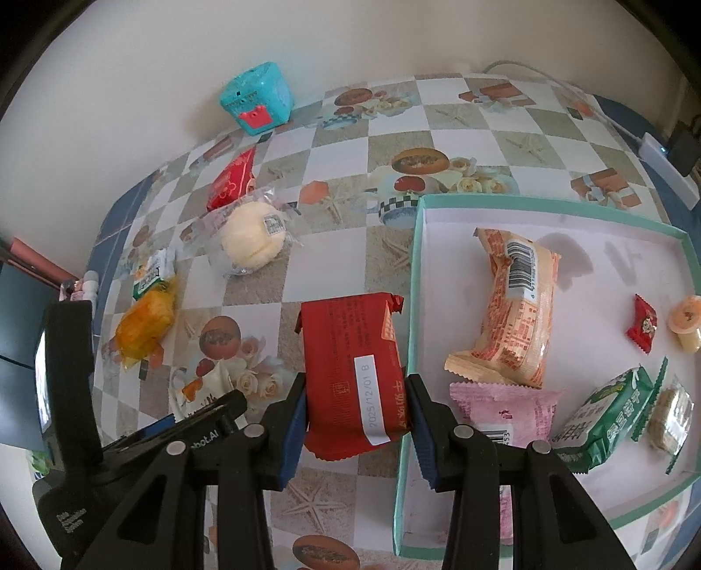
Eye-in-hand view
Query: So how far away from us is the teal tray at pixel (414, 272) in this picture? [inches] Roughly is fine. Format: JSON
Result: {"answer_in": 6}
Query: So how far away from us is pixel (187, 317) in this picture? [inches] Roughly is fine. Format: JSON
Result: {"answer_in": 9}
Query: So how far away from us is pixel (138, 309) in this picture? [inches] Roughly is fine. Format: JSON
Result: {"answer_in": 8}
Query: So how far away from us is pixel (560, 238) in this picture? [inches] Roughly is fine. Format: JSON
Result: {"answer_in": 6}
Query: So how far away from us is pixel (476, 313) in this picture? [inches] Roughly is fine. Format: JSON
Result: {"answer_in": 7}
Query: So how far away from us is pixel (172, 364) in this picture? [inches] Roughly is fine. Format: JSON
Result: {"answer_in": 9}
